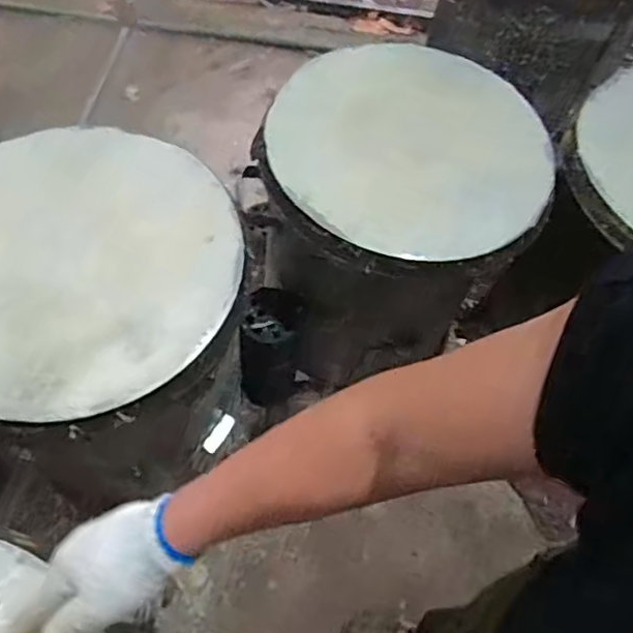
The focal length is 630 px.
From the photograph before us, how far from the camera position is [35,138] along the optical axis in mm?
788

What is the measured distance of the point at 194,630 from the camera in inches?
51.20

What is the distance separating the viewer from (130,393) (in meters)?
0.658

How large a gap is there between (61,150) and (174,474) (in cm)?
57.8

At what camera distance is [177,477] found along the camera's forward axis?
3.584 feet

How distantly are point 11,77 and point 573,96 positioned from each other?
175.7cm

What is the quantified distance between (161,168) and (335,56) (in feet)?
1.148

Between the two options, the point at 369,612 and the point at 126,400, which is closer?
the point at 126,400

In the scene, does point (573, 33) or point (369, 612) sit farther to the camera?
point (369, 612)

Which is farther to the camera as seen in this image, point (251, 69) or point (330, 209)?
point (251, 69)

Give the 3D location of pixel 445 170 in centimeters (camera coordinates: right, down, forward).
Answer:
(17.6, -20.1, 85.1)

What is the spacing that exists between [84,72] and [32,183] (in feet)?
4.949

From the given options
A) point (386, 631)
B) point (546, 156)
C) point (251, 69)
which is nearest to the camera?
point (546, 156)

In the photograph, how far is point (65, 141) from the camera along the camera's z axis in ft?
2.559

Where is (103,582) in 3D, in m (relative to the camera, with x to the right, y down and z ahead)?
(-0.163, 0.203, 0.496)

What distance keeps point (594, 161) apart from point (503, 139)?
21.5cm

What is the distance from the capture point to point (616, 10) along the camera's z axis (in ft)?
3.207

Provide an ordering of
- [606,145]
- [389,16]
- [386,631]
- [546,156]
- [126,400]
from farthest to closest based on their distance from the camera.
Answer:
[389,16]
[386,631]
[606,145]
[546,156]
[126,400]

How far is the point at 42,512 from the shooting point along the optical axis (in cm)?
132.5

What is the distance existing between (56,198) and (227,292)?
0.797 ft

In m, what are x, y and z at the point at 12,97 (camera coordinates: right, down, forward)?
(-1.017, -0.732, 2.025)

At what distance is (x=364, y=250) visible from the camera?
77.4cm

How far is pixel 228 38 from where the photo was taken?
6.960 feet
